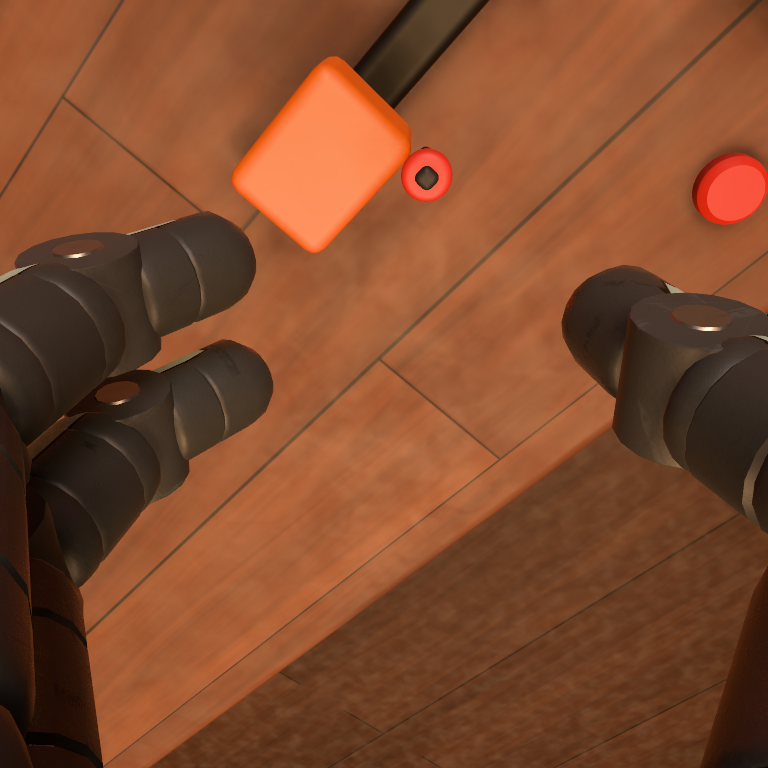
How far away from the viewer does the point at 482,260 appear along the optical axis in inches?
18.03

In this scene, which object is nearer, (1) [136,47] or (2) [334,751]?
(1) [136,47]

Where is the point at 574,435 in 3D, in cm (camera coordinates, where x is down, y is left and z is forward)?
(3.9, -14.6, 52.6)

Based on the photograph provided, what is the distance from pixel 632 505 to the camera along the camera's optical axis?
1.576 m

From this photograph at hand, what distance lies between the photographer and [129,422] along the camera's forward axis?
0.432 feet

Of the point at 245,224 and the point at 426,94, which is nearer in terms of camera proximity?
the point at 426,94

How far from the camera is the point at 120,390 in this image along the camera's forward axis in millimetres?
140

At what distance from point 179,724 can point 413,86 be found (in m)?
0.676

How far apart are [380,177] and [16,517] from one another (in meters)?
0.289

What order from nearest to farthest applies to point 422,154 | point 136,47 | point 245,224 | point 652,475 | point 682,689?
1. point 422,154
2. point 136,47
3. point 245,224
4. point 652,475
5. point 682,689

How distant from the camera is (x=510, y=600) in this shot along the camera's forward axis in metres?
1.747

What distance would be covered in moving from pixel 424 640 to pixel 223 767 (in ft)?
2.894

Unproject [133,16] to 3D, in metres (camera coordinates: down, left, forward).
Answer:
(-0.210, 0.143, 0.392)

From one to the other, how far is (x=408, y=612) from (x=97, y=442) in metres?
1.763

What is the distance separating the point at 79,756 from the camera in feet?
0.257

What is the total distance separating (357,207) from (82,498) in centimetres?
25.6

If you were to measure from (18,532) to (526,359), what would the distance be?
446 mm

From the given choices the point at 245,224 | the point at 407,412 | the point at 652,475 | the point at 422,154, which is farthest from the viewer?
the point at 652,475

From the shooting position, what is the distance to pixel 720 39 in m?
0.386

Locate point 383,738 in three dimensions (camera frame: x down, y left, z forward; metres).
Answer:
(1.067, 0.002, 2.065)

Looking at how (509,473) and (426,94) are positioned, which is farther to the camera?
(509,473)

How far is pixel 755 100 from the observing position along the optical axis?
40.2 cm

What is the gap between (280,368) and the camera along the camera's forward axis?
0.506 m
